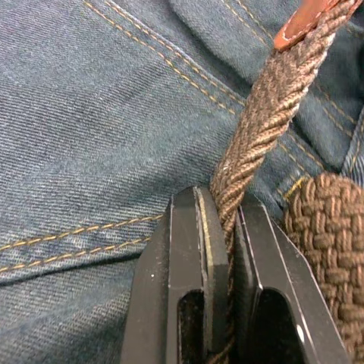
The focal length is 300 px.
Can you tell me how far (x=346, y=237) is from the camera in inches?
2.85

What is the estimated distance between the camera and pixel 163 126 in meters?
0.105

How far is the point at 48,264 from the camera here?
8.4cm

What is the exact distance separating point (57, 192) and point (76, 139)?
0.77 inches

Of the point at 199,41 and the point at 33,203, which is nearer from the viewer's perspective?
the point at 33,203

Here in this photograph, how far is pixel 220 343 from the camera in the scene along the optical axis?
65 millimetres

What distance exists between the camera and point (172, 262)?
0.060 meters

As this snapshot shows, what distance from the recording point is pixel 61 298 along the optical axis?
0.267 ft

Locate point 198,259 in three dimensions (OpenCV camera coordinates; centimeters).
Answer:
(0.3, 1.6, 6.1)

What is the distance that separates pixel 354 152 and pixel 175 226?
0.070 meters

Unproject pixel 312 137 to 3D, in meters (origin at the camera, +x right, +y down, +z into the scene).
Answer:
(0.045, -0.015, 0.099)

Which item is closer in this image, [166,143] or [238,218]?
[238,218]

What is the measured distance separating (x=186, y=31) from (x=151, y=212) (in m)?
0.075

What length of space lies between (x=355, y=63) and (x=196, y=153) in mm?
71

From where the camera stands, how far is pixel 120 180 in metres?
0.095

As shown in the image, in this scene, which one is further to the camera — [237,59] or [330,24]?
[237,59]

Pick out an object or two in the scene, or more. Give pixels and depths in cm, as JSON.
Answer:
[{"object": "braided belt", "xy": [258, 137], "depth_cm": 6.8}]

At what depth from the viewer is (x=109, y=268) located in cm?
8.7
